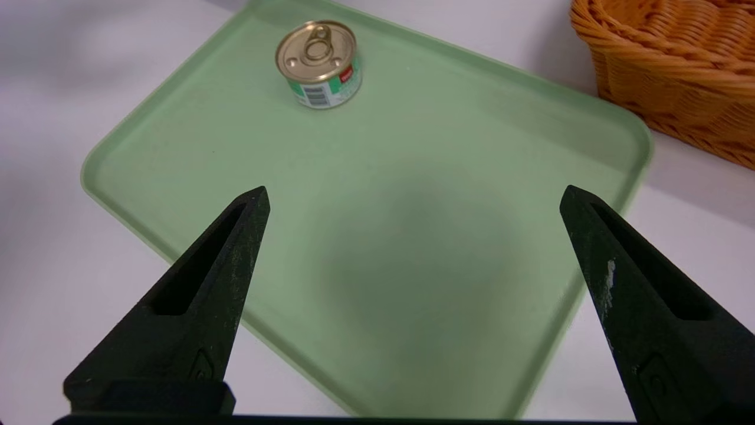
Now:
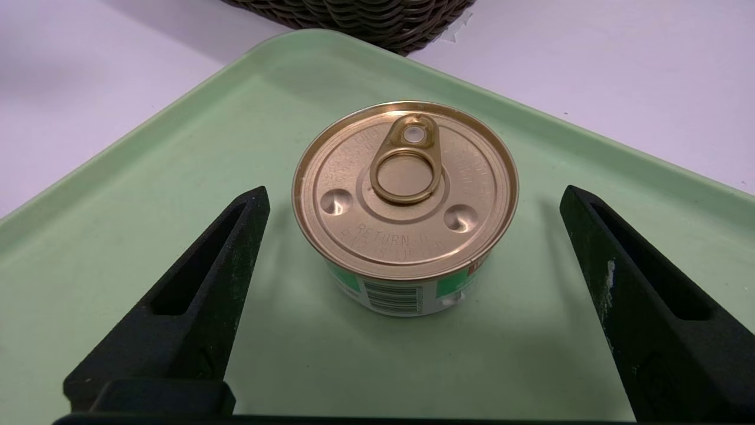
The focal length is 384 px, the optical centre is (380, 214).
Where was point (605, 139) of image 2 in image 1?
[412, 29]
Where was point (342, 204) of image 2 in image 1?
[294, 62]
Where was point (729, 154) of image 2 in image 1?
[475, 32]
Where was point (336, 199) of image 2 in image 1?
[291, 61]
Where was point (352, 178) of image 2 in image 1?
[297, 53]
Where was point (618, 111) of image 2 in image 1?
[432, 17]
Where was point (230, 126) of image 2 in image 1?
[242, 44]
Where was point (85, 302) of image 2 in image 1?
[194, 123]
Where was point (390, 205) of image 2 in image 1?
[311, 60]
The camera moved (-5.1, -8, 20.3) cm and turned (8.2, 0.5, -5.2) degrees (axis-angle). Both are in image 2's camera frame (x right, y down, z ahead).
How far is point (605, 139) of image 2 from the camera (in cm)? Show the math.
Same point in image 1: (412, 29)
Lens distortion: small
Corrected for the turn = (412, 29) rotated by (-8.2, -0.5, 5.2) degrees = (420, 96)
Shift in x = 420 - 605 = -185 px
Pixels from centre = 420 - 380 = 40 px
Depth = (focal length · move right - pixels from centre · move ahead) / shift = (384 · (-5.1) - 40 · 20.3) / (-185) = (-1958.4 - 812) / (-185) = -2770.4 / (-185) = 15.0 cm
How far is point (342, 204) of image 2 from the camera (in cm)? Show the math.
Same point in image 1: (294, 62)
Lens distortion: small
Corrected for the turn = (294, 62) rotated by (-8.2, -0.5, 5.2) degrees = (306, 115)
Shift in y = 115 - 204 = -89 px
Pixels from centre = 115 - 214 = -99 px
Depth = (focal length · move down - pixels from centre · move ahead) / shift = (384 · (-8) - (-99) · 20.3) / (-89) = (-3072 - (-2009.7)) / (-89) = -1062.3 / (-89) = 11.9 cm
